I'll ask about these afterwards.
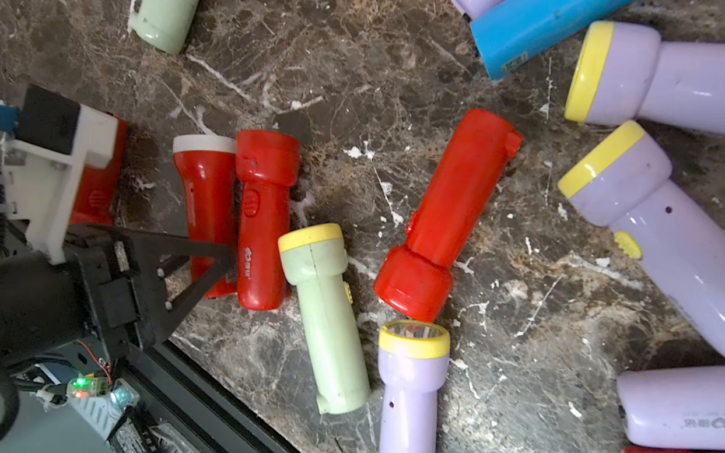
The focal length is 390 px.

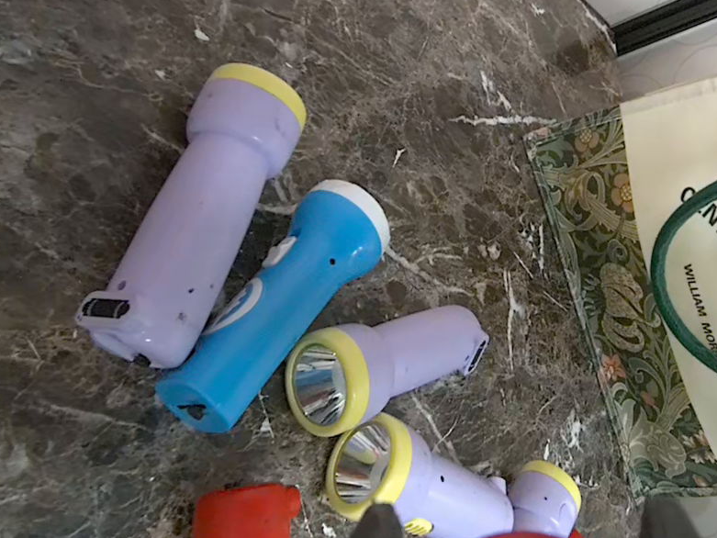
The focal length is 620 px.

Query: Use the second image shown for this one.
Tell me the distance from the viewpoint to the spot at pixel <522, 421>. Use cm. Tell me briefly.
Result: Approximately 45 cm.
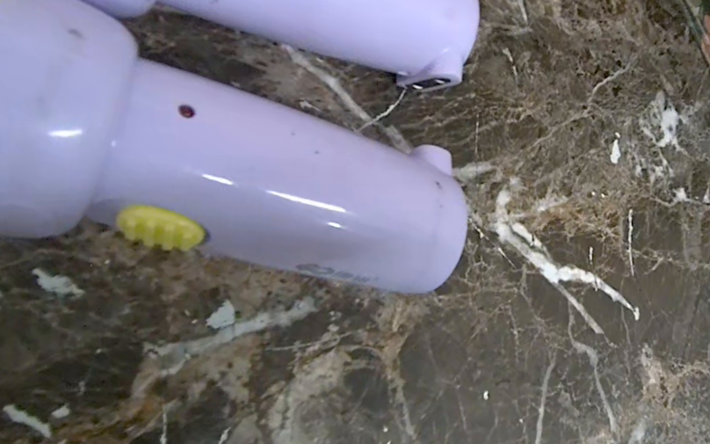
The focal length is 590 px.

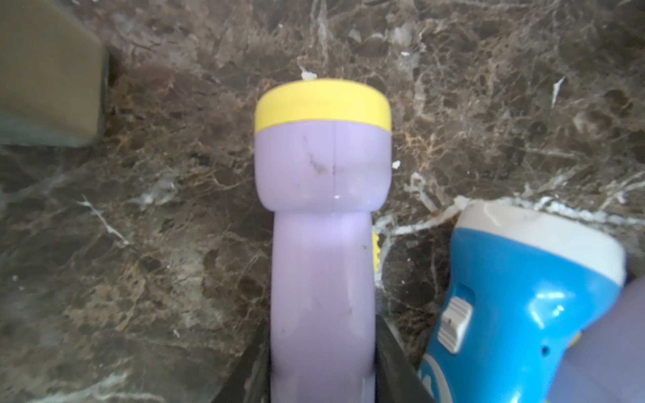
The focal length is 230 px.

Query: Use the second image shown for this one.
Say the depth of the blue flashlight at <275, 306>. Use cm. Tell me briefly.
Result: 28 cm from the camera.
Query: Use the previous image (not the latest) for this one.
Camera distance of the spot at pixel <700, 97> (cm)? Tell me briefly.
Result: About 28 cm.
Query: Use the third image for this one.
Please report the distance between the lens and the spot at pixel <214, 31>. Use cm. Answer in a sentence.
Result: Its depth is about 18 cm.
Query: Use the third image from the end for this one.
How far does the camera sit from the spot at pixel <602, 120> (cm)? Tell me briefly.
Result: Depth: 48 cm.
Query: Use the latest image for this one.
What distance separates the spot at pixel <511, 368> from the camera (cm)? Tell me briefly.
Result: 7 cm or so.
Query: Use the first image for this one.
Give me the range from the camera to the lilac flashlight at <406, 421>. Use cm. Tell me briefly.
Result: About 23 cm.
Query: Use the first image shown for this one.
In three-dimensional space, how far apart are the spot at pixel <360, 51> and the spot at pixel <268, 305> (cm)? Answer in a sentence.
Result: That's roughly 19 cm.
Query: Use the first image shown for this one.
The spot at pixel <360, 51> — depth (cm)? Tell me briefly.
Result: Approximately 30 cm.
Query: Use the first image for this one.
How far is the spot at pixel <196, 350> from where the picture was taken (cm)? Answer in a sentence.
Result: I'd estimate 35 cm.
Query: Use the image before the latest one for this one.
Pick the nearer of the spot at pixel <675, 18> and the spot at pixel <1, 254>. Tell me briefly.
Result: The spot at pixel <1, 254>, by the look of it.
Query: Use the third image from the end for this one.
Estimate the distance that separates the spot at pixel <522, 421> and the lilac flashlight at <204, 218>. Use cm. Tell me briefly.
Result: Best guess: 28 cm.
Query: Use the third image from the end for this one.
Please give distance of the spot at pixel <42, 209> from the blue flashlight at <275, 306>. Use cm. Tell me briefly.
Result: roughly 9 cm
